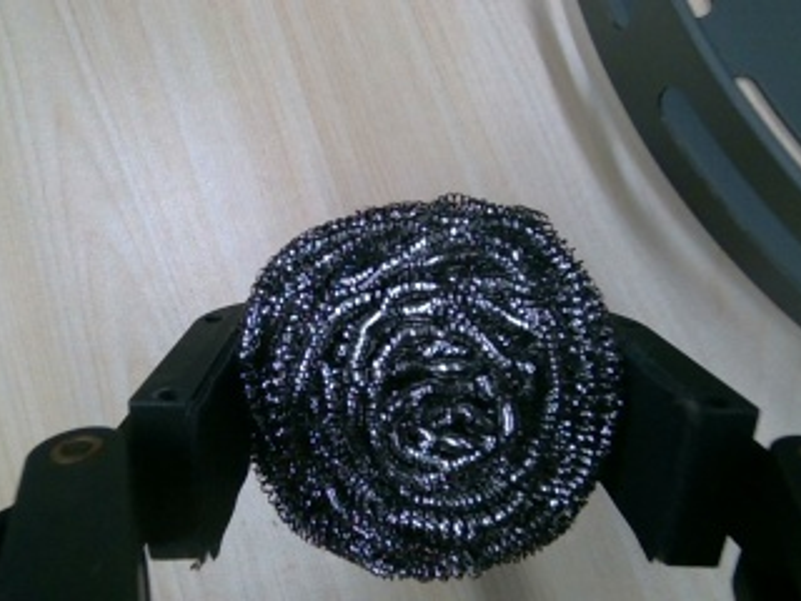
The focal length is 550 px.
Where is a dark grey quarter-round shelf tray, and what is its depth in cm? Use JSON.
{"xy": [797, 46], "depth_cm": 15.4}
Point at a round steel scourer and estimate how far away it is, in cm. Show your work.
Location: (429, 356)
Endpoints: (252, 412), (620, 364)
Apparent size = sqrt((620 - 252)^2 + (412 - 364)^2) = 371 px
True size ≈ 4.5 cm
Depth = focal length * true size / apparent size = 550 * 4.5 / 371 = 6.7 cm
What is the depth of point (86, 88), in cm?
18.0
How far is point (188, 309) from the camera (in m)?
0.17
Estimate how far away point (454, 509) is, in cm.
6.5
